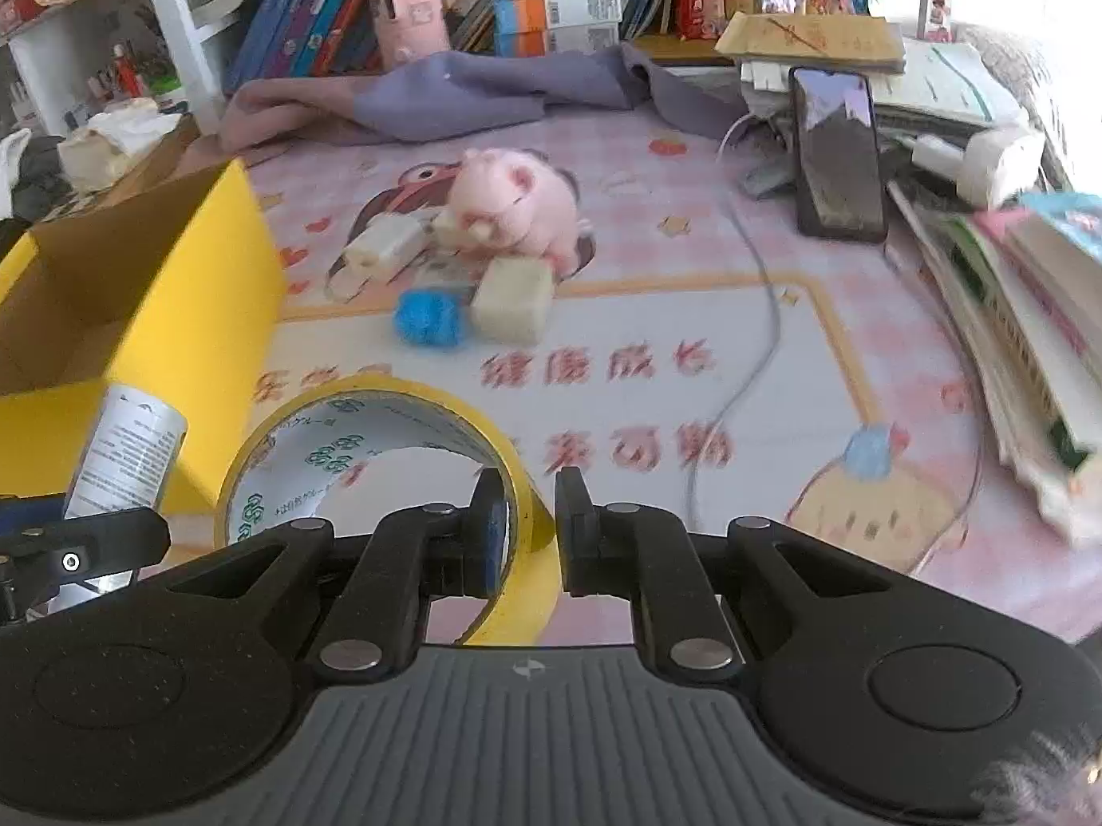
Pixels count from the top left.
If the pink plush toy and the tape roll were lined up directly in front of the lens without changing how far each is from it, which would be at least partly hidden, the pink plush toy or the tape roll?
The pink plush toy.

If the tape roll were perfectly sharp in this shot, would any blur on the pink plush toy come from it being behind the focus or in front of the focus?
Behind the focus.

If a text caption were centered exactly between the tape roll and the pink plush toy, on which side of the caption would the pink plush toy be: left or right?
Right.

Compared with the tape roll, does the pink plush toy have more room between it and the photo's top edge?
No.

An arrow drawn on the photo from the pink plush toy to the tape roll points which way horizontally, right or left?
Left.

